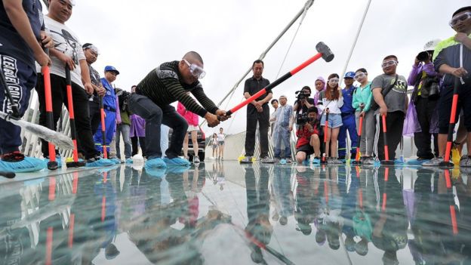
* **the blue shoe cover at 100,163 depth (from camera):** 335 centimeters.
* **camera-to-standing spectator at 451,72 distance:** 317 centimeters.
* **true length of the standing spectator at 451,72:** 168 centimeters.
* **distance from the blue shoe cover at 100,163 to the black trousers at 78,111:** 60 centimeters.
